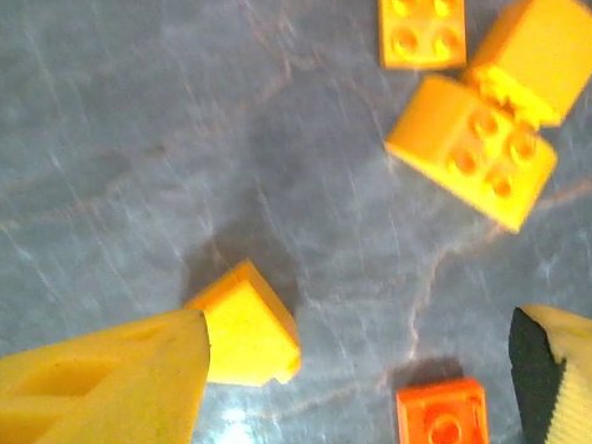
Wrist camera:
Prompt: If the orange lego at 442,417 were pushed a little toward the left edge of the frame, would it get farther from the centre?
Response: no

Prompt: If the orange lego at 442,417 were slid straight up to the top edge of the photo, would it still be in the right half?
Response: yes

